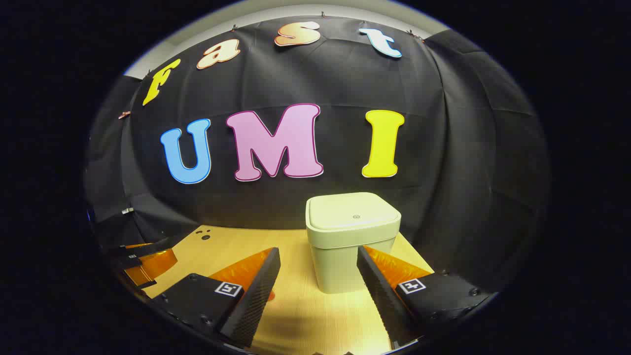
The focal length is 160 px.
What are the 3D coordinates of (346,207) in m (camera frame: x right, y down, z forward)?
(0.071, 0.066, 0.364)

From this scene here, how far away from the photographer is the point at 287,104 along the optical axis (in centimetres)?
48.8

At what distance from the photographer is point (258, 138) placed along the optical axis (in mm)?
526

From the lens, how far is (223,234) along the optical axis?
701 millimetres

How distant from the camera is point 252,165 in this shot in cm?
57.0

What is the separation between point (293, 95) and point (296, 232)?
678mm

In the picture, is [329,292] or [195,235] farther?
[195,235]

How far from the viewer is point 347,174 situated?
0.605 m

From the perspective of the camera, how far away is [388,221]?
0.276m

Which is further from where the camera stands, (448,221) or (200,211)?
(200,211)

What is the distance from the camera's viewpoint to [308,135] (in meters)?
0.534

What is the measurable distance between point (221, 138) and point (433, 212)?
1034 millimetres

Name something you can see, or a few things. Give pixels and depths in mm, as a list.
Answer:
- bin (352,241): 273 mm

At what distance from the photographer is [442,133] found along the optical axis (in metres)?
0.519

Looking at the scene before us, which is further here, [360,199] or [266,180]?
[266,180]

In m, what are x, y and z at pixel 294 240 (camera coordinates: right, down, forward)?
(-0.096, 0.297, 0.674)

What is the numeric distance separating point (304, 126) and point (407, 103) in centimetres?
43.0

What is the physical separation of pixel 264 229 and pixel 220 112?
0.665m
